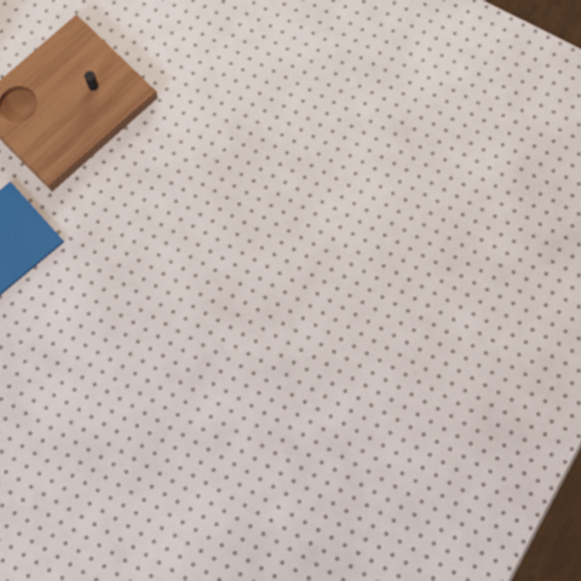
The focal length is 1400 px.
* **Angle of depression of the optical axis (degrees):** 74°
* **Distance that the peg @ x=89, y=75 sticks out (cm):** 2 cm
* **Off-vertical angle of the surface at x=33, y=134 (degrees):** 90°
